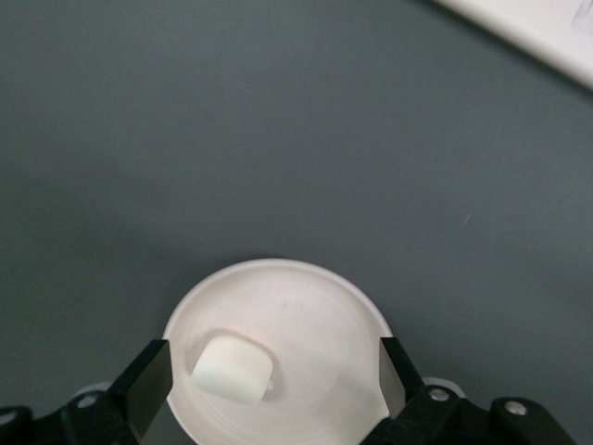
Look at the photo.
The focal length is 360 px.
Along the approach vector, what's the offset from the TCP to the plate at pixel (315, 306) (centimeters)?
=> For the fingertips to be even with the plate at pixel (315, 306), the arm must advance 14.7 cm.
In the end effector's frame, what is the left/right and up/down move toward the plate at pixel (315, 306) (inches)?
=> In gripper coordinates, pointing the fingers straight at the plate at pixel (315, 306) calls for a shift of 0.9 in to the right and 0.8 in down.
